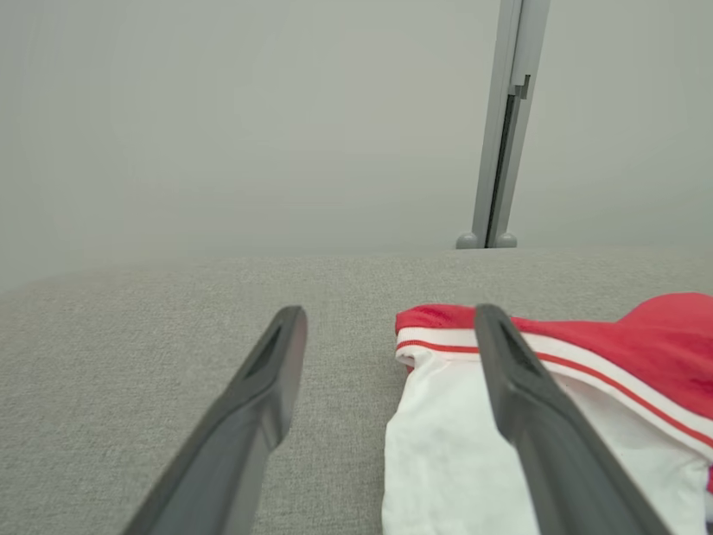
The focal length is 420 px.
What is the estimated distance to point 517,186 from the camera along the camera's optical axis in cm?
72.2

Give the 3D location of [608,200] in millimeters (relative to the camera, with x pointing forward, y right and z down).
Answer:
(732, 458, -122)

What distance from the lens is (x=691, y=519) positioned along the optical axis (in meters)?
0.14

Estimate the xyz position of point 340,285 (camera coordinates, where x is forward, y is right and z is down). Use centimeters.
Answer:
(36.4, -1.3, 1.6)

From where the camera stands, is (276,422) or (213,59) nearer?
(276,422)

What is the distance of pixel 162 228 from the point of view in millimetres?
756

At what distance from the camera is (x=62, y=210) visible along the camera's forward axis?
737mm

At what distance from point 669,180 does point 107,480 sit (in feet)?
2.91

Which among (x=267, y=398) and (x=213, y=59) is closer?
(x=267, y=398)

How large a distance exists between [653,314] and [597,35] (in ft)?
1.85

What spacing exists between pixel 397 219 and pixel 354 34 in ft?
0.95

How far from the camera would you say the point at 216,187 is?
0.72 m

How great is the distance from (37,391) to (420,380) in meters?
0.23

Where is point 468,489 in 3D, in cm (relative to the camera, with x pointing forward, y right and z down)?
(16.8, 4.6, 9.3)

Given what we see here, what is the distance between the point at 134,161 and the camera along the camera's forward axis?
69.8cm

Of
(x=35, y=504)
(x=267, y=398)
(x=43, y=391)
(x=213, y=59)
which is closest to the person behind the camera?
(x=267, y=398)

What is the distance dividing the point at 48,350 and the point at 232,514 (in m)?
0.31

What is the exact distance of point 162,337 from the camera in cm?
30.9

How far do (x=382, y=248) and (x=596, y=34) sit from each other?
47.2cm

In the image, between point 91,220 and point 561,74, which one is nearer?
point 561,74

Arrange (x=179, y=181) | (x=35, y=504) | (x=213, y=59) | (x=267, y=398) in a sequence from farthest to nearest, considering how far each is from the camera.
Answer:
1. (x=179, y=181)
2. (x=213, y=59)
3. (x=35, y=504)
4. (x=267, y=398)

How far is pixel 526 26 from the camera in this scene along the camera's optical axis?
23.87 inches

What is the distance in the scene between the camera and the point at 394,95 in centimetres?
65.4
